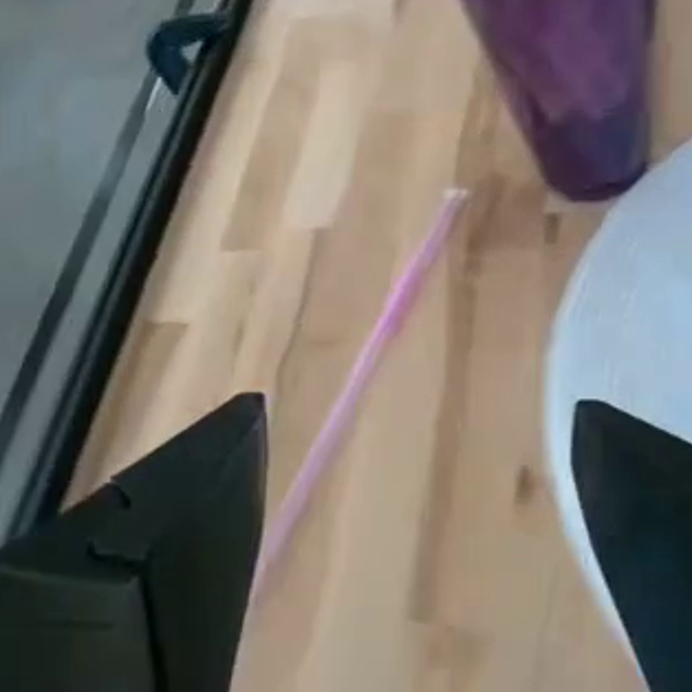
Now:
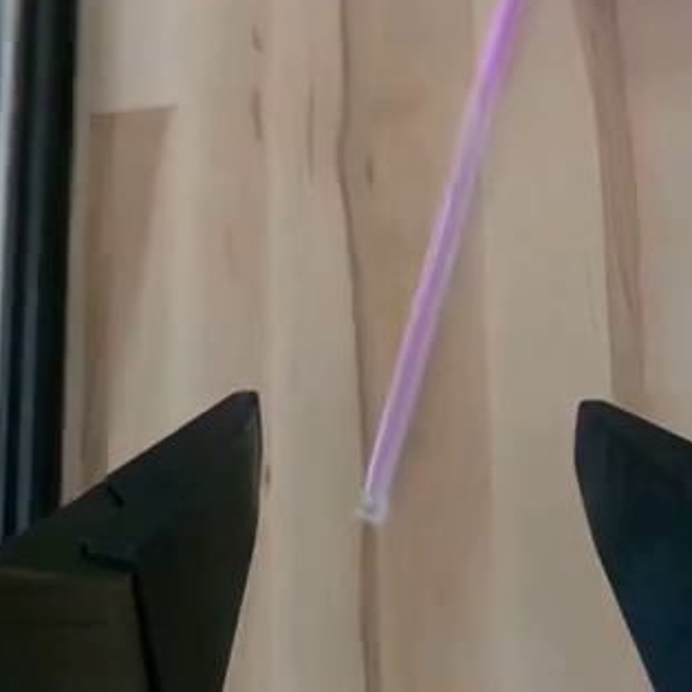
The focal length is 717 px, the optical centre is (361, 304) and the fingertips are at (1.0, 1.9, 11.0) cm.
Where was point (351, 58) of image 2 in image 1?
[305, 308]
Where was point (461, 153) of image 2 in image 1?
[354, 376]
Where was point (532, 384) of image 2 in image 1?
[366, 547]
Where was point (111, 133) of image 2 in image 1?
[150, 335]
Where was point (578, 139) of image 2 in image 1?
[431, 381]
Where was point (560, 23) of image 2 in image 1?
[437, 300]
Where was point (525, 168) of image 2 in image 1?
[392, 395]
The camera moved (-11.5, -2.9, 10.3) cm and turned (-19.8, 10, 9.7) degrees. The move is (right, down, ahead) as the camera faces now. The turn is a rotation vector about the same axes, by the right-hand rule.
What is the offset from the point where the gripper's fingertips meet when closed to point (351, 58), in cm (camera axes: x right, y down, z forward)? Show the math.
Match in image 1: (305, 308)
Lens distortion: small
With the camera's turn undone = (305, 308) rotated by (19.8, -10, -9.7) degrees = (147, 69)
Shift in x = 147 - 351 = -204 px
Pixels from centre = 147 - 361 = -214 px
Depth = (focal length · move right - pixels from centre · move ahead) / shift = (717 · (-11.5) - (-214) · 10.3) / (-204) = (-8245.5 - (-2204.2)) / (-204) = -6041.3 / (-204) = 29.6 cm
Right of the camera = (x - centre x) · depth / focal length = (351 - 361) · 29.6 / 717 = -0.4 cm
Down from the camera = (y - centre y) · depth / focal length = (58 - 304) · 29.6 / 717 = -10.2 cm
Offset = (right, down, depth) - fingertips = (-0.4, -10.2, 29.6) - (1.0, 1.9, 11.0) = (-1.4, -12.1, 18.6) cm
Between the fingers? no
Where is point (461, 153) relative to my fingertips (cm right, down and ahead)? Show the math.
Match in image 1: (354, 376)
Lens distortion: small
With the camera's turn undone = (354, 376) rotated by (19.8, -10, -9.7) degrees = (216, 135)
Shift in x = 216 - 461 = -245 px
Pixels from centre = 216 - 361 = -145 px
Depth = (focal length · move right - pixels from centre · move ahead) / shift = (717 · (-11.5) - (-145) · 10.3) / (-245) = (-8245.5 - (-1493.5)) / (-245) = -6752 / (-245) = 27.6 cm
Right of the camera = (x - centre x) · depth / focal length = (461 - 361) · 27.6 / 717 = 3.8 cm
Down from the camera = (y - centre y) · depth / focal length = (153 - 304) · 27.6 / 717 = -5.8 cm
Offset = (right, down, depth) - fingertips = (3.8, -5.8, 27.6) - (1.0, 1.9, 11.0) = (2.8, -7.7, 16.6) cm
Between the fingers? no
